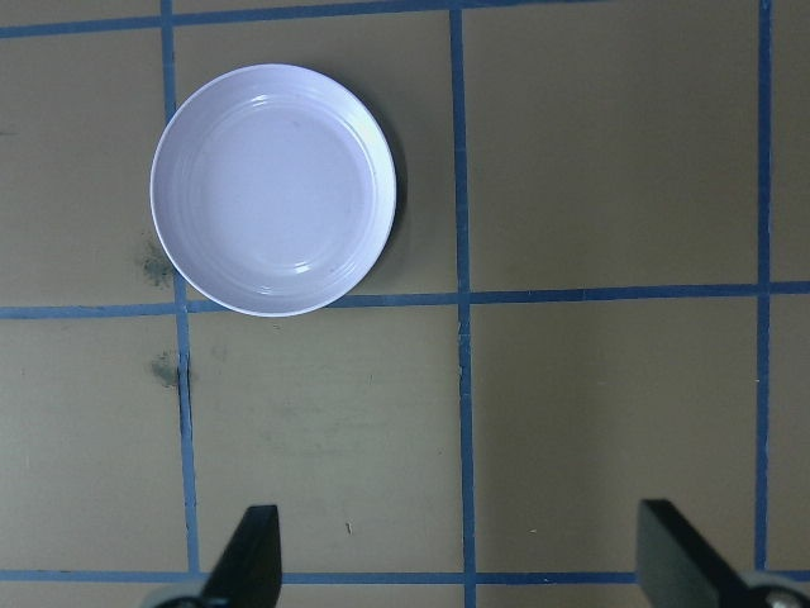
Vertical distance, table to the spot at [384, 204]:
17 mm
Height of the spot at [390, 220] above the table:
24 mm
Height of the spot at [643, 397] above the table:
0 mm
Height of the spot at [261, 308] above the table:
20 mm
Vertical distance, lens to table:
486 mm
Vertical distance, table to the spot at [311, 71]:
26 mm
